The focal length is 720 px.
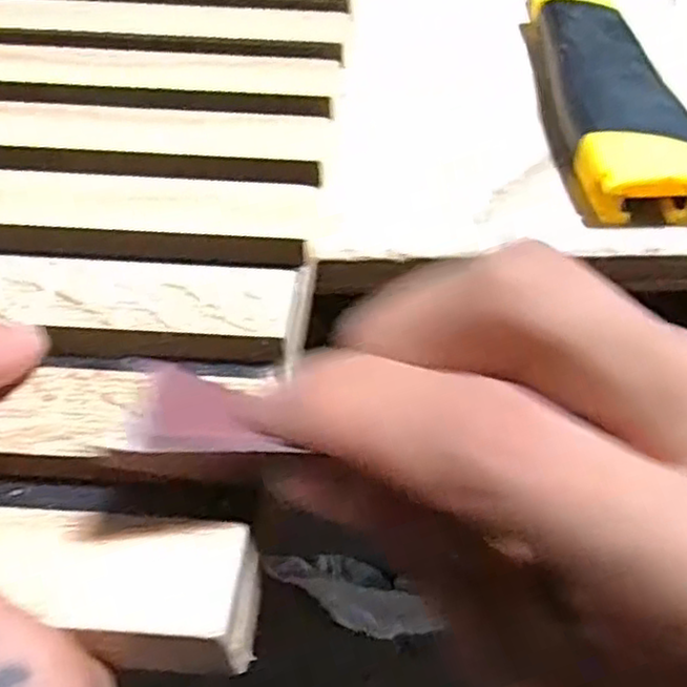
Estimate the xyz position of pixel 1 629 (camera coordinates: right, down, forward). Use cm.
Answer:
(-4.7, 4.0, 10.4)

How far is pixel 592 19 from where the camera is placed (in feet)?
0.821

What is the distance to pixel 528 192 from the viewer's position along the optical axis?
8.53 inches

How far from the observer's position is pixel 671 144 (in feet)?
0.638

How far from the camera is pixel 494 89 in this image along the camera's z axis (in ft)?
0.840

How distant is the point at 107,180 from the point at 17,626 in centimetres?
11.3

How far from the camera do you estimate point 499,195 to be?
0.712 ft

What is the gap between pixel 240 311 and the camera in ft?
0.529

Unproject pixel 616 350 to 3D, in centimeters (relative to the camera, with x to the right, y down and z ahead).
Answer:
(4.0, 0.1, 10.4)

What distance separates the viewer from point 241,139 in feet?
0.654

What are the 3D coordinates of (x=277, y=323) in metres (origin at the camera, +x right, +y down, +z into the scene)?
(-0.014, -0.005, 0.160)

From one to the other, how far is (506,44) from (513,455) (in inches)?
8.83

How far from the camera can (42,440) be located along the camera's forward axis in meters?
0.143

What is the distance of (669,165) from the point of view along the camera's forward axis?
19.5cm
